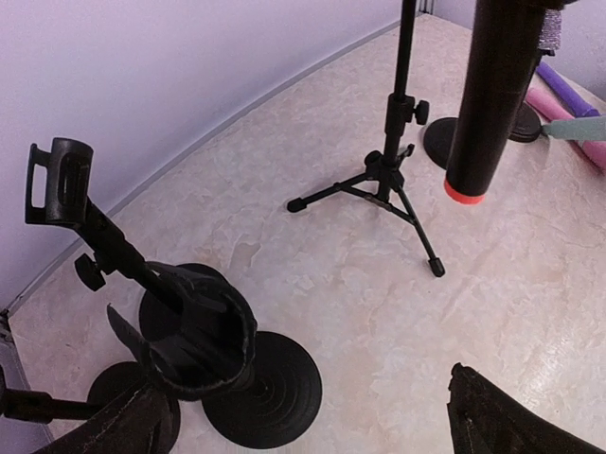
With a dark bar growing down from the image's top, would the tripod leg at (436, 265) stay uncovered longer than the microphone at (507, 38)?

Yes.

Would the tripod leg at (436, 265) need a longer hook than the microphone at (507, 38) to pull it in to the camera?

Yes.

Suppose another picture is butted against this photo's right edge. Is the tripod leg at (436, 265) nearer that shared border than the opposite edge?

Yes.

